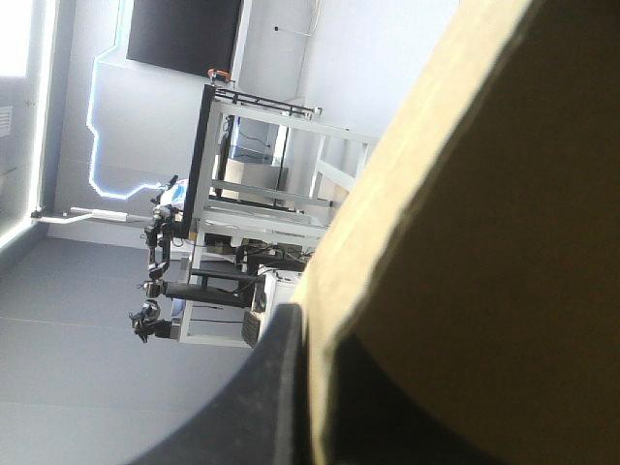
> The metal rack @ 201,175 is how far from the point at 166,385? A rough figure will do.
About 1.7 metres.
> Could you estimate how far the metal rack @ 201,175 is from the camera? A rough figure will do.
About 2.3 metres.
> For the point at 166,385 and the point at 123,118, whose distance to the camera is larger?
The point at 123,118.
> I'd like the distance from the camera to the point at 323,64. A rough figure will do.
About 3.9 metres.
> If you stretched a string from the point at 68,299 straight to the point at 323,64, how long would it be? A rough figure will do.
About 2.9 metres.
